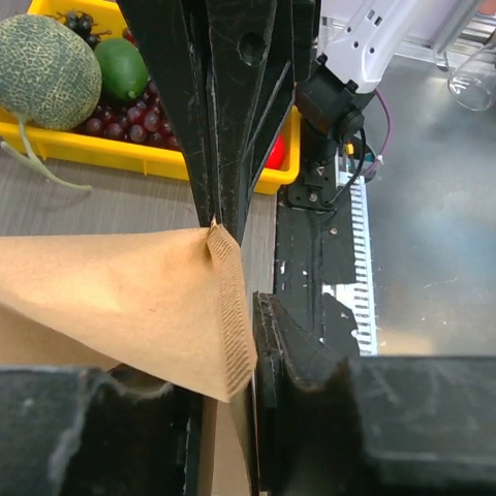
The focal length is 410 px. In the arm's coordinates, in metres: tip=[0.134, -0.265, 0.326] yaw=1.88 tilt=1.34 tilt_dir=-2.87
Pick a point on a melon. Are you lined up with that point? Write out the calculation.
Melon: at (41, 67)
Spot straight below the gripper: (196, 397)
Error right in the image ≈ -0.175 m
Error up in the image ≈ 0.288 m
Image right, in the arm's axes = (cos(yaw), sin(yaw)) = (cos(1.88), sin(1.88)) = (-0.304, 0.953)
Image up, in the arm's axes = (-sin(yaw), cos(yaw)) = (-0.953, -0.304)
Move = error right * image right + error up * image up = -0.175 * (-0.304, 0.953) + 0.288 * (-0.953, -0.304) = (-0.221, -0.254) m
New position = tip + move = (0.134, -0.265) + (-0.221, -0.254) = (-0.087, -0.519) m
Length of the move = sqrt((-0.221)^2 + (-0.254)^2) = 0.337 m
Lined up (within 0.02 m)? 0.337 >= 0.02, so no
